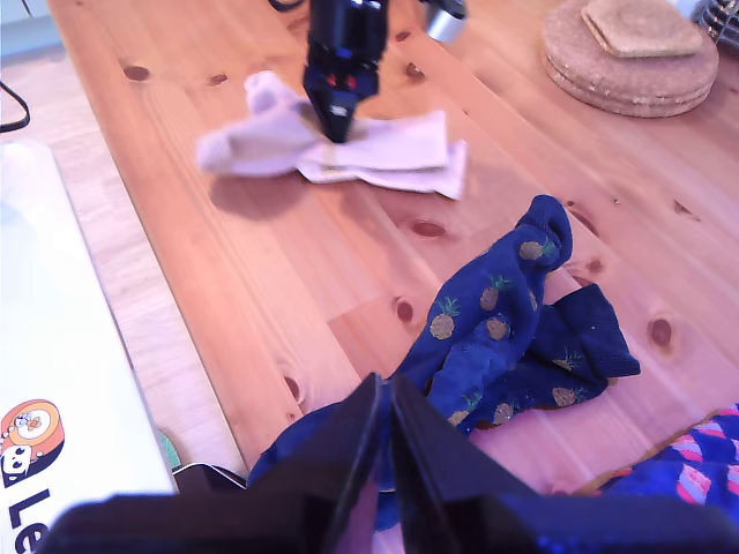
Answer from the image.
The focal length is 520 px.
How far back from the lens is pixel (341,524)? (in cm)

7.8 cm.

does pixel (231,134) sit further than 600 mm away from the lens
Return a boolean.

False

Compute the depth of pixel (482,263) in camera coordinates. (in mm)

334 mm.

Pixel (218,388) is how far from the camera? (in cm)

34.2 cm.

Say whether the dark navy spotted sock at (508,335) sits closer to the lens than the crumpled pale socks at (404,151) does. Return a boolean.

True

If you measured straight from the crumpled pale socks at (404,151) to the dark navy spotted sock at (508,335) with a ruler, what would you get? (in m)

0.202 m.

